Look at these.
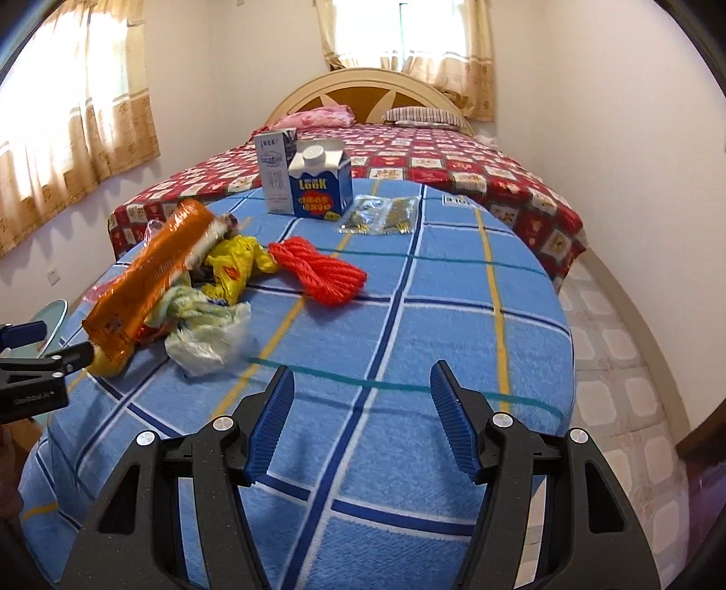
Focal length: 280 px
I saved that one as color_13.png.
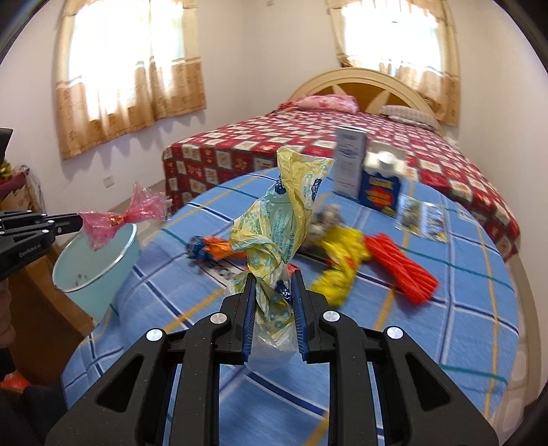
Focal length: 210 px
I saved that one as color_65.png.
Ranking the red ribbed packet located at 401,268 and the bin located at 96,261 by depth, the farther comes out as the bin.
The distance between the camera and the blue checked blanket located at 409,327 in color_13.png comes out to 0.20 m.
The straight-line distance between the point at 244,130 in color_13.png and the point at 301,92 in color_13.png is 0.74 m.
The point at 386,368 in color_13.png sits 0.17 m from the camera.
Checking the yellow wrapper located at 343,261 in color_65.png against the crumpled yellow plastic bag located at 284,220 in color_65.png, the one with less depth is the crumpled yellow plastic bag.
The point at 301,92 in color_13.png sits 2.06 m from the camera.
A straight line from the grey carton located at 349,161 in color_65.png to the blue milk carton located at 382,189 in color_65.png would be 0.08 m long.
